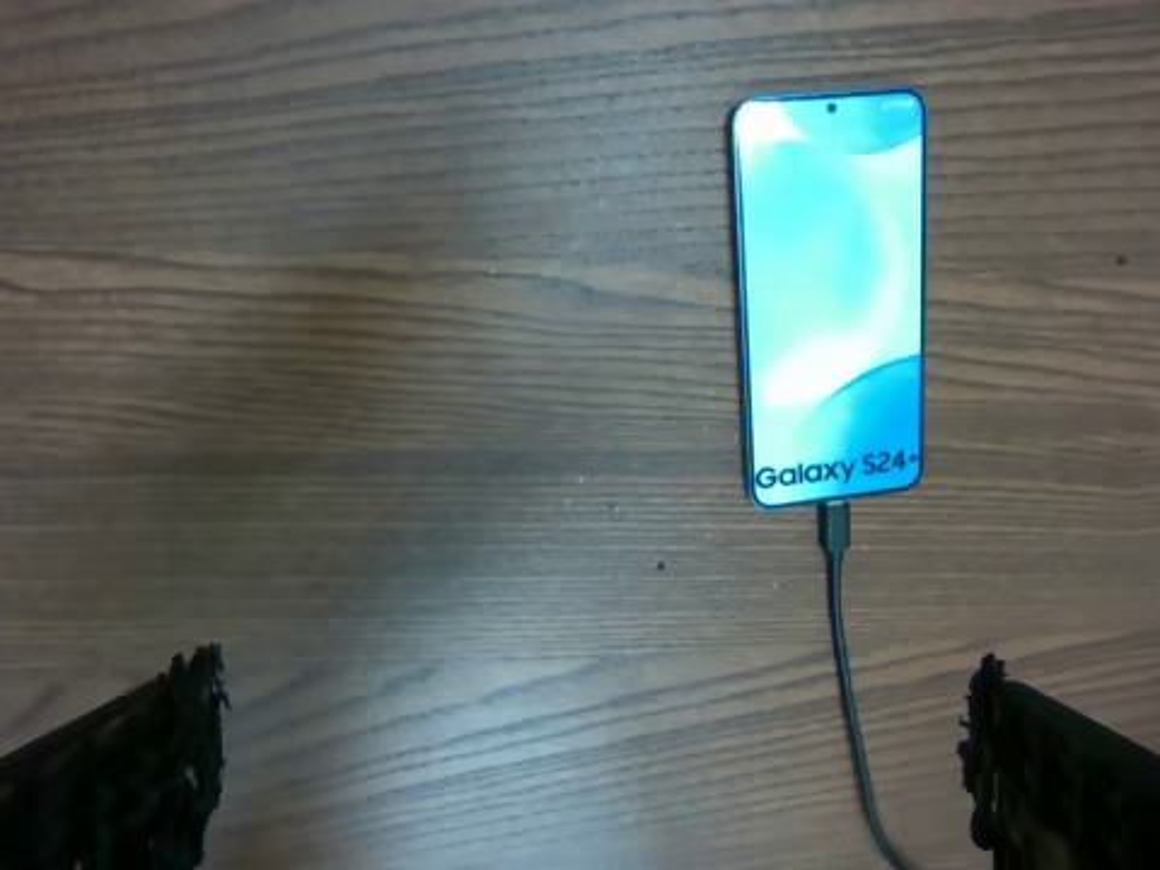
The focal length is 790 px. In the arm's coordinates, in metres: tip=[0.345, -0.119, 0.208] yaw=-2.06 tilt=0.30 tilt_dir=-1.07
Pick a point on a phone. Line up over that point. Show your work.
Phone: at (827, 146)
Where the gripper would land: (505, 410)
Error right in the picture: about 0.120 m
Error up in the picture: about 0.100 m
Picture right, in the arm's axes = (cos(yaw), sin(yaw)) = (cos(-2.06), sin(-2.06)) = (-0.470, -0.883)
Picture up, in the arm's axes = (-sin(yaw), cos(yaw)) = (0.883, -0.470)
Move = error right * picture right + error up * picture up = 0.120 * (-0.470, -0.883) + 0.100 * (0.883, -0.470) = (0.032, -0.153) m
Target = tip + move = (0.345, -0.119) + (0.032, -0.153) = (0.377, -0.272) m
Distance to move = sqrt(0.032^2 + (-0.153)^2) = 0.156 m
Lined up before moving (within 0.02 m)? 0.156 >= 0.02, so no
